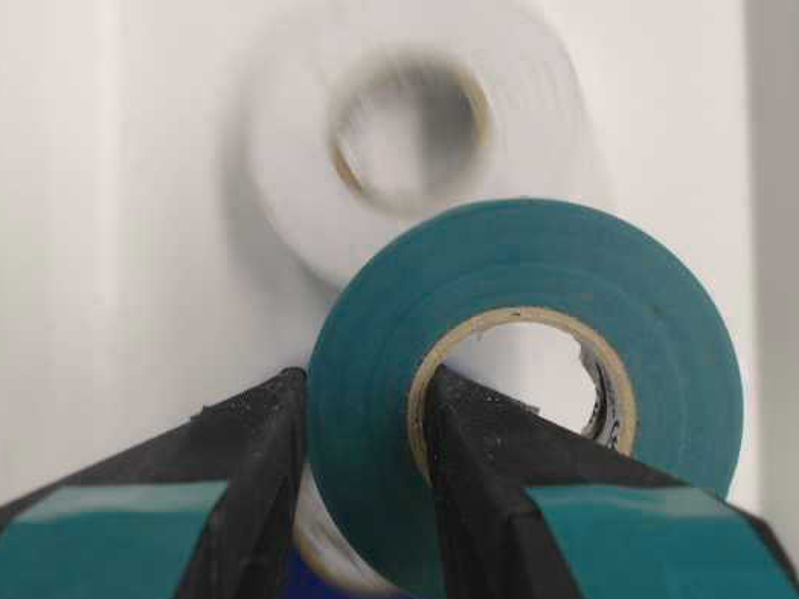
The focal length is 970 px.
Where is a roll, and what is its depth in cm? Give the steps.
Location: (401, 110)
Edge pixels: (250, 170), (574, 70)
Span in the image = sqrt((574 - 250)**2 + (170 - 70)**2) = 339 px
Physical span ~ 7.5 cm
Distance from the camera = focal length * physical span / span in the image = 970 * 7.5 / 339 = 21.5 cm
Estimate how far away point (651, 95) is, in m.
0.221
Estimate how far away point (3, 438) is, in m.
0.227
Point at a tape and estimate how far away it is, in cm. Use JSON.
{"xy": [560, 265], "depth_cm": 14.2}
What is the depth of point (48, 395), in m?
0.238
